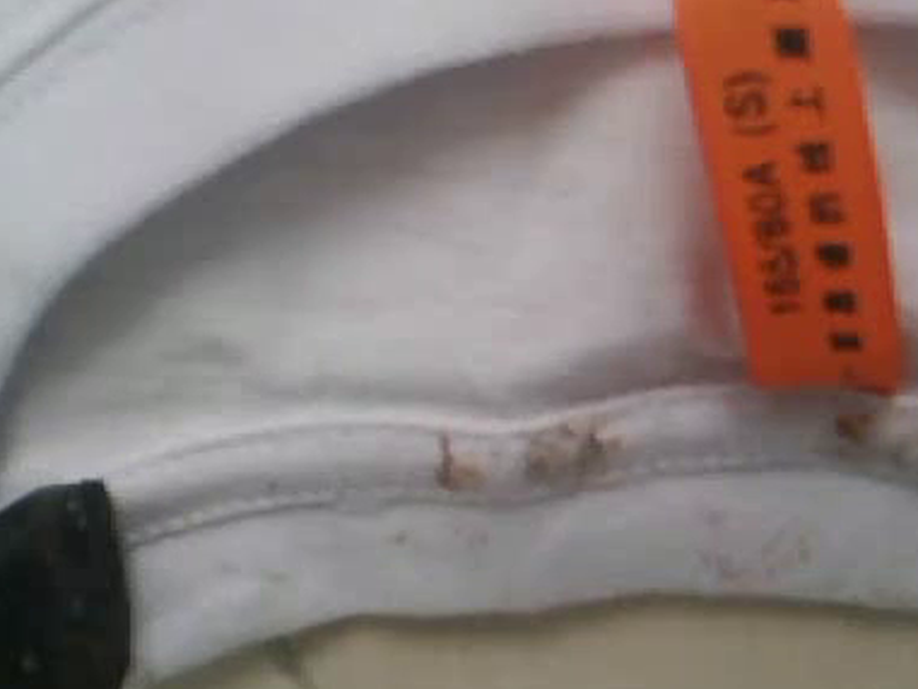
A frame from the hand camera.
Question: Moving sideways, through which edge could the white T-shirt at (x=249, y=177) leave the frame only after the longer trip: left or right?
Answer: right

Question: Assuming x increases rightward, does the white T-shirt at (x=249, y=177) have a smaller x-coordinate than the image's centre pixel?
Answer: yes

